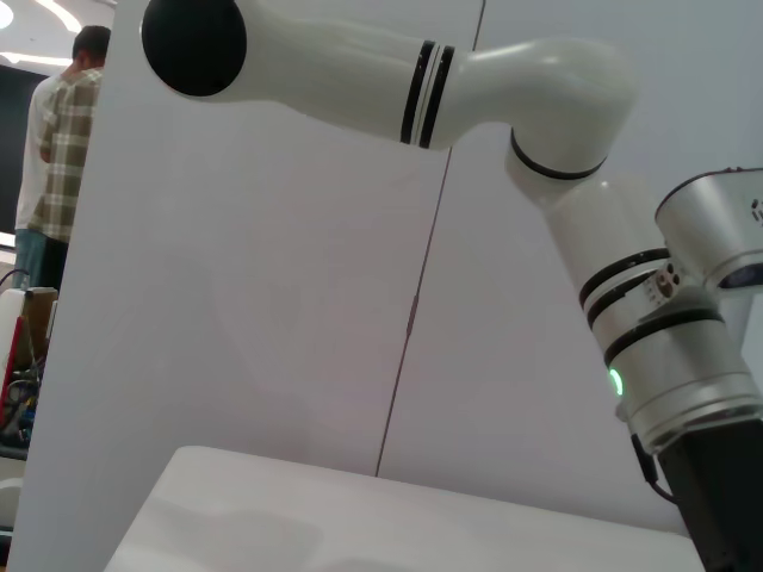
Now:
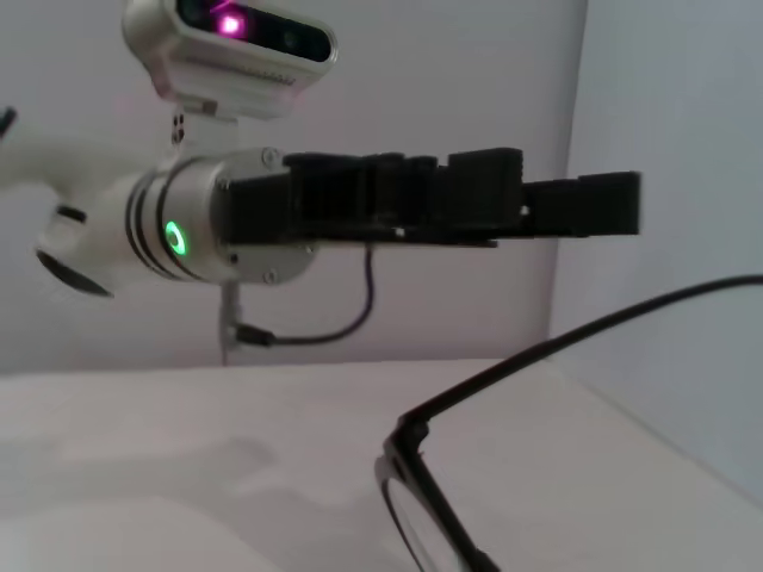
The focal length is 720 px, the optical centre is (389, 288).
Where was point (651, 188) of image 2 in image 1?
out of view
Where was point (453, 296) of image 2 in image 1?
[610, 450]
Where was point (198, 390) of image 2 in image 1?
[364, 490]
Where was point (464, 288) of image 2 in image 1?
[621, 445]
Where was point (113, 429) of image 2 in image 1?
[296, 507]
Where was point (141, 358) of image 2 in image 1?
[305, 453]
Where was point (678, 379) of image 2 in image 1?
out of view
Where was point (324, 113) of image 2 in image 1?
[516, 256]
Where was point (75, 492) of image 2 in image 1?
[273, 554]
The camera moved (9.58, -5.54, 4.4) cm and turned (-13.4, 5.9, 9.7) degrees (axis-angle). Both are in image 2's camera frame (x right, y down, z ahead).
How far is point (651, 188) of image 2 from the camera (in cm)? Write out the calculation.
In image 1: out of view, so can't triangulate
Depth by eye ≈ 62.7 cm
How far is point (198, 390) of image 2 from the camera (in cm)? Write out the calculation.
In image 1: (364, 490)
Lens distortion: small
With the camera's turn undone = (364, 490) rotated by (13.4, -5.9, -9.7) degrees = (311, 325)
Disparity in x = 311 − 198 = 113 px
Pixels from centre = 311 − 389 = -78 px
Depth = (focal length × move right − pixels from centre × move ahead) ÷ disparity = (720 × 9.58 − (-78) × 4.4) ÷ 113 = (6897.6 − (-343.2)) ÷ 113 = 7240.8 ÷ 113 = 64.1 cm
